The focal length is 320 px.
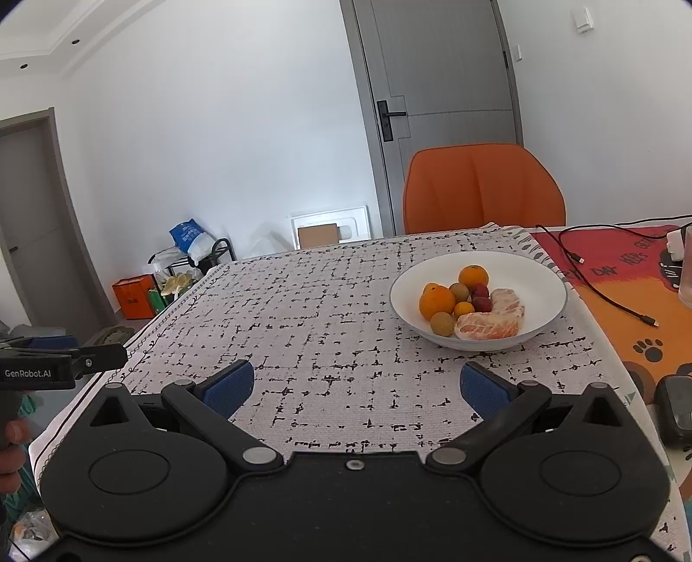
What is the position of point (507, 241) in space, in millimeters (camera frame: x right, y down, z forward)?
(268, -79, 522)

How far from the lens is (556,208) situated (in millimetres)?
745

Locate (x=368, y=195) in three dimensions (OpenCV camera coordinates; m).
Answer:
(0.077, -0.519, 1.805)

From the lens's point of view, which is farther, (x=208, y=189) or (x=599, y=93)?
(x=208, y=189)

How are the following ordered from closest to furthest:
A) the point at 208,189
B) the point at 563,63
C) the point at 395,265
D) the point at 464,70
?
the point at 395,265 < the point at 563,63 < the point at 464,70 < the point at 208,189

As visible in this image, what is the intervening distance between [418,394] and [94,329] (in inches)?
116.42

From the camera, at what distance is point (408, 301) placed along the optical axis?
0.376 meters

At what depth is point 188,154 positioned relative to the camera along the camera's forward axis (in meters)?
1.780

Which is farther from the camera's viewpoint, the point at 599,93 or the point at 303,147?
the point at 303,147

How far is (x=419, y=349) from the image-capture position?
0.330 meters

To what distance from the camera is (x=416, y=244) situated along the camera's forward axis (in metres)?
0.591

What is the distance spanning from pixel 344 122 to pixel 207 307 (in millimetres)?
1467

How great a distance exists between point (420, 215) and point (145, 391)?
0.706 meters

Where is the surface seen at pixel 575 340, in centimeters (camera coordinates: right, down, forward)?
(23.2, 5.7, 27.9)

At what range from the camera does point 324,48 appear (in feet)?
4.696

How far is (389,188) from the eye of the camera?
176.1 cm

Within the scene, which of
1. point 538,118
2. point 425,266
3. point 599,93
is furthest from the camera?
point 538,118

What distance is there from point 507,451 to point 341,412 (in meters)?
0.233

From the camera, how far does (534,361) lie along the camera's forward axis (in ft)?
0.892

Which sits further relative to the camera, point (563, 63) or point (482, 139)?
point (482, 139)

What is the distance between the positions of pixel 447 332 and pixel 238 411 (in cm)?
22.5

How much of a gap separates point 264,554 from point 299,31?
79.82 inches

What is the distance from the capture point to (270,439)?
9.84 inches
